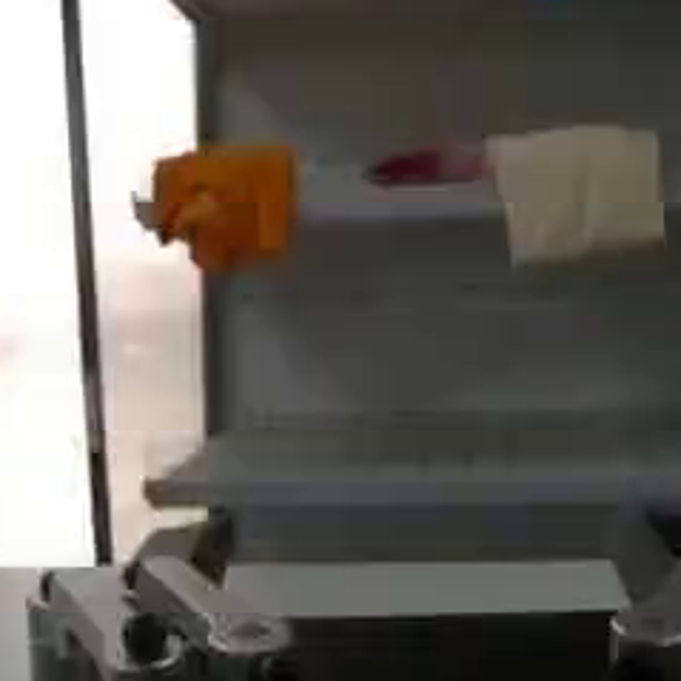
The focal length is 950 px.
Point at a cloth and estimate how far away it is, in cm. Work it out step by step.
Location: (576, 175)
Edge pixels: (503, 202), (658, 180)
Apparent span = √((658 − 503)² + (202 − 180)²) = 157 px
Real span ≈ 18.8 cm
Depth = focal length × real span / apparent span = 950 × 18.8 / 157 = 113.8 cm
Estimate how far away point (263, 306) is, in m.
1.574
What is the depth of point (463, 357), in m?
1.542
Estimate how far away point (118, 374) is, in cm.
183.1
